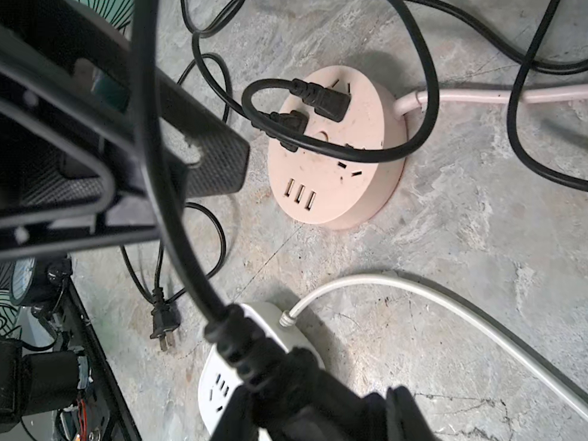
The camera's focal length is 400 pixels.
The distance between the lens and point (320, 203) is 10.9 in.
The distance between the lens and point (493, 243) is 8.8 in.
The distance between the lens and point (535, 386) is 8.1 in.
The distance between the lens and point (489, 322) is 8.7 in.
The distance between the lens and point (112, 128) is 3.1 in.
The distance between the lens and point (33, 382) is 19.4 in.
